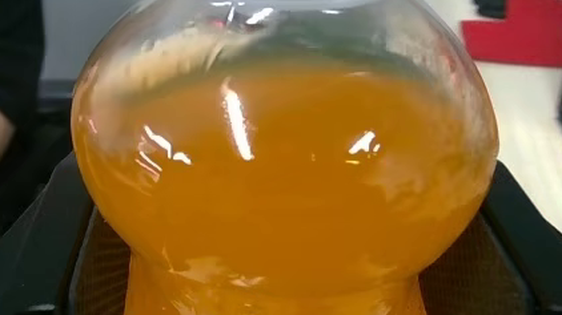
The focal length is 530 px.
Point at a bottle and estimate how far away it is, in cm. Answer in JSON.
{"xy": [326, 188], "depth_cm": 5.9}
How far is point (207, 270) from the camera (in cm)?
6.3
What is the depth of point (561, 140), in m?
0.36
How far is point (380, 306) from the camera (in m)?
0.07
